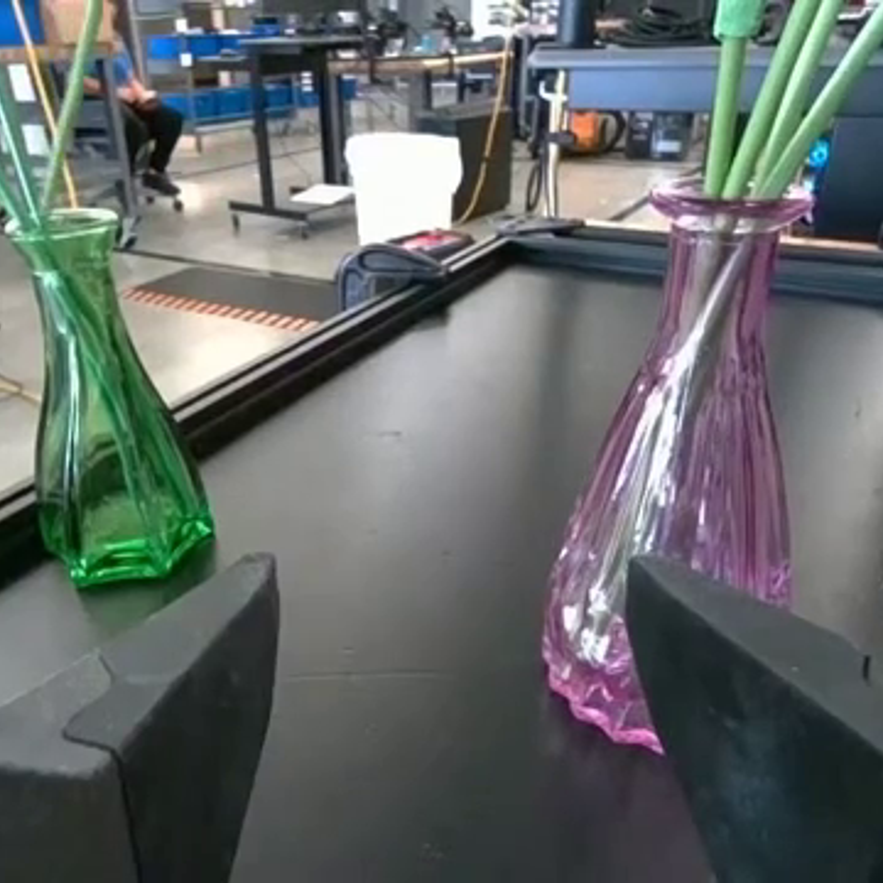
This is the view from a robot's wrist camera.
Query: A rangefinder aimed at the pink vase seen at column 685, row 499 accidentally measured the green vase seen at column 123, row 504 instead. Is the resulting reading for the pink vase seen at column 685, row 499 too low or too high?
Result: too high
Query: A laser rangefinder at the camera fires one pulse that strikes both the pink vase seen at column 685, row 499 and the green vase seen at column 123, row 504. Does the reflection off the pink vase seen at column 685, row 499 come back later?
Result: no
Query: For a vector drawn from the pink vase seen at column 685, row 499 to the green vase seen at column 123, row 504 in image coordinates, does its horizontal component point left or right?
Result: left
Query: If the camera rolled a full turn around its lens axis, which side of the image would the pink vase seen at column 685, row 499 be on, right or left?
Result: right
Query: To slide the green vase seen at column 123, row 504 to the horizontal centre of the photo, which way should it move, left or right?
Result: right
